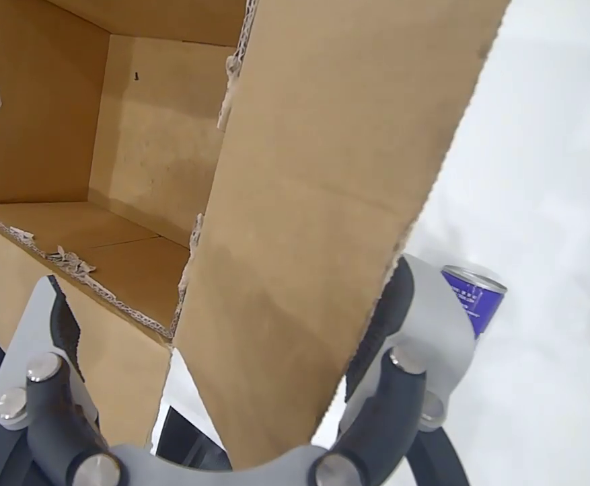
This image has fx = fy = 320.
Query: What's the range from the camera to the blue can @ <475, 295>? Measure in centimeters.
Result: 27.1 cm from the camera.
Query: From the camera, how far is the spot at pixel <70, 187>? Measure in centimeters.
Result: 38.7 cm.
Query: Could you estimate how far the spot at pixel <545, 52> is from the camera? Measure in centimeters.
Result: The camera is 25.3 cm from the spot at pixel <545, 52>.
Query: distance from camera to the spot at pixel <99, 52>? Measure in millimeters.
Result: The camera is 357 mm from the spot at pixel <99, 52>.
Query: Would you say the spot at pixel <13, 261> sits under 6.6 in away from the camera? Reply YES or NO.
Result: NO
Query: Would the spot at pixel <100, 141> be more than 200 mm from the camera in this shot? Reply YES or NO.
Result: YES
